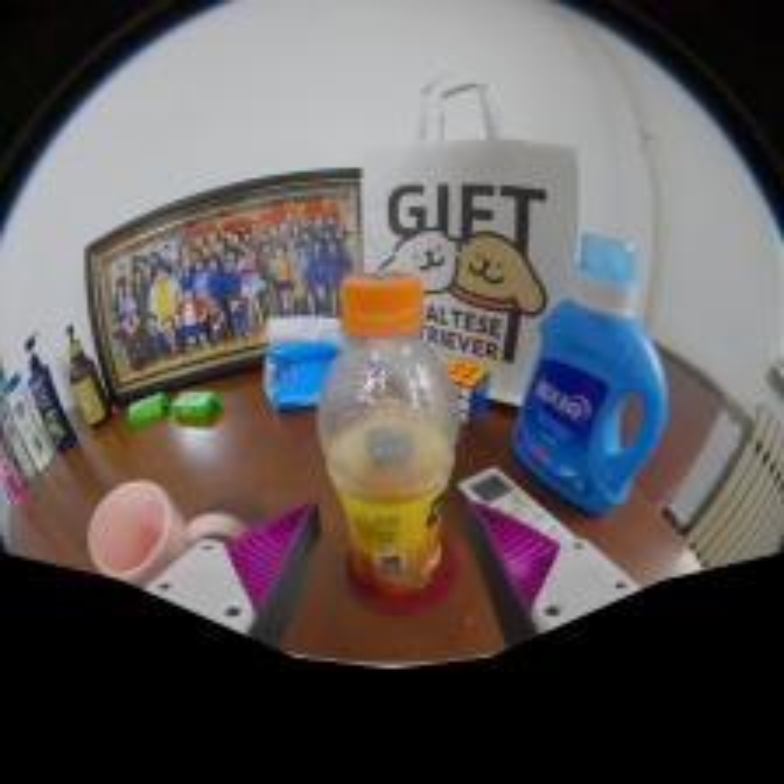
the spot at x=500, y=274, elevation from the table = 181 mm
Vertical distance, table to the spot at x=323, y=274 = 147 mm
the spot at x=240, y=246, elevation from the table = 226 mm
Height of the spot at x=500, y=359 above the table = 71 mm
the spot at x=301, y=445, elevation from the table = 0 mm
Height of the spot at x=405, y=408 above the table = 174 mm
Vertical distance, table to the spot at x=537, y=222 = 251 mm
